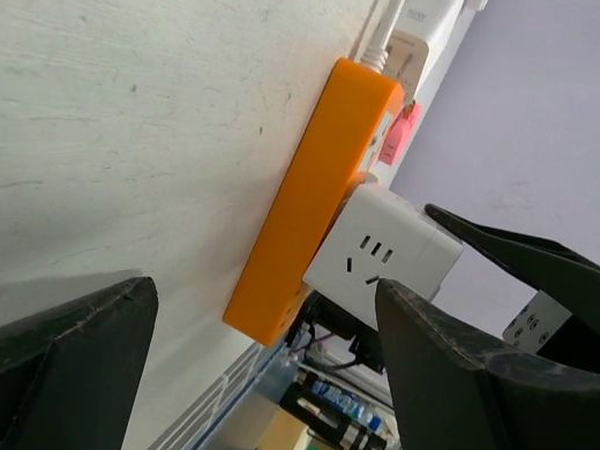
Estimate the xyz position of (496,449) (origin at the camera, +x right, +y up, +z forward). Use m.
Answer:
(0.029, -0.033, 0.066)

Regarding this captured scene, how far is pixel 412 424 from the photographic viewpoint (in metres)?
0.108

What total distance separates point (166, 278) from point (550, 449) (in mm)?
134

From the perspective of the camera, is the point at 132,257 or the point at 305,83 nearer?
the point at 132,257

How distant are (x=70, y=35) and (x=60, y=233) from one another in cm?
4.4

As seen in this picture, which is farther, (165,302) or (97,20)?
(165,302)

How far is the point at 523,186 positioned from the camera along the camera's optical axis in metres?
0.800

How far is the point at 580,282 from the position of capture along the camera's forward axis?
0.187m

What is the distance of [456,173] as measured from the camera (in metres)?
0.830

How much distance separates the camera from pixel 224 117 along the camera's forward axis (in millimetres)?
145

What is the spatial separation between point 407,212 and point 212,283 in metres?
0.098

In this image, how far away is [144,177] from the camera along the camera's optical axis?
0.395 ft

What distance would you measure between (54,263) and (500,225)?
83.0 centimetres

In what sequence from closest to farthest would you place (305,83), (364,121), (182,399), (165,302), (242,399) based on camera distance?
(165,302) < (305,83) < (364,121) < (182,399) < (242,399)

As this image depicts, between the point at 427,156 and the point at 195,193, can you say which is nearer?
the point at 195,193

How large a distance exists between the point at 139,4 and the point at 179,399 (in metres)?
0.225

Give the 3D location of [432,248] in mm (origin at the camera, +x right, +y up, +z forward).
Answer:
(61, -11, 214)

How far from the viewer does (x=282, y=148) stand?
0.685ft

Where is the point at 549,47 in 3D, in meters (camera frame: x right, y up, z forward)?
(0.398, 0.282, 0.743)

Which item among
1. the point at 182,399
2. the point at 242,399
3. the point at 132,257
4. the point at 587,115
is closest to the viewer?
the point at 132,257

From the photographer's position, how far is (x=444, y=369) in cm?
8.7

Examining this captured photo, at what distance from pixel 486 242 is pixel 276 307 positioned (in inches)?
4.42

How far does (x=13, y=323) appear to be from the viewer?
0.100 m
